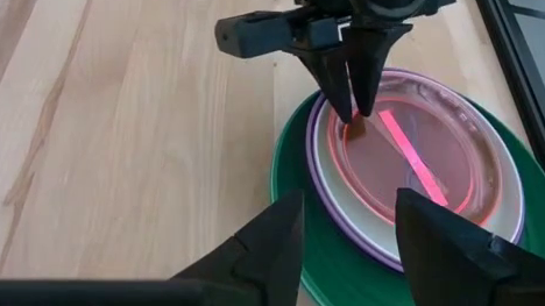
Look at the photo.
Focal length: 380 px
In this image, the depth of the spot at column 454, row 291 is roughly 68 mm.
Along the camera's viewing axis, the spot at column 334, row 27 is 244 mm out.
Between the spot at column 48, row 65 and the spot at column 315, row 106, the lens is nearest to the spot at column 315, row 106.
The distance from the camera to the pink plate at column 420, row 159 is 308 mm.
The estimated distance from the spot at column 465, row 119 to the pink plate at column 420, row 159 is 70 mm.
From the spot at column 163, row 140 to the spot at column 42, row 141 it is 90 mm.
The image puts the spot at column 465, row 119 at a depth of 333 mm.
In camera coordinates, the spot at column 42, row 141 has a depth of 314 mm.
